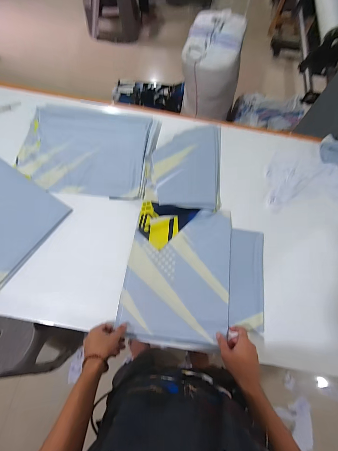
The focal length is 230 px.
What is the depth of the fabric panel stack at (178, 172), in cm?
76.3
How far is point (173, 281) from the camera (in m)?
0.640
